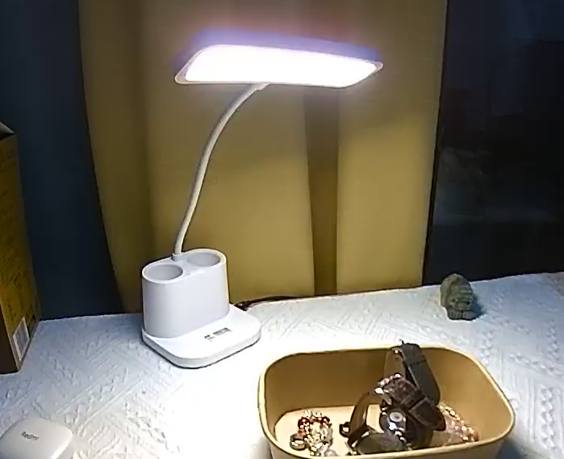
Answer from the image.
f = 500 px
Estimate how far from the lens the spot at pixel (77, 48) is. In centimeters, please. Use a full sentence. The z-distance from the camera to the spot at pixel (77, 48) is 47.6 cm.
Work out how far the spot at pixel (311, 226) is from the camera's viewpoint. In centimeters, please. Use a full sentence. The spot at pixel (311, 226) lies at roughly 58.0 cm from the camera.
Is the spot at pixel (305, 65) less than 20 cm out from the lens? no
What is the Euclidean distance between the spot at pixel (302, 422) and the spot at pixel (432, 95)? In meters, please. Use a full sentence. The vector from the spot at pixel (302, 422) to the spot at pixel (432, 95) has a length of 0.349 m.
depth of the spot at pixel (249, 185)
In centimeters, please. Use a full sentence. Along the camera's viewing axis, the spot at pixel (249, 185) is 52.4 cm out.
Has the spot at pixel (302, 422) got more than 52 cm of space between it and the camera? no
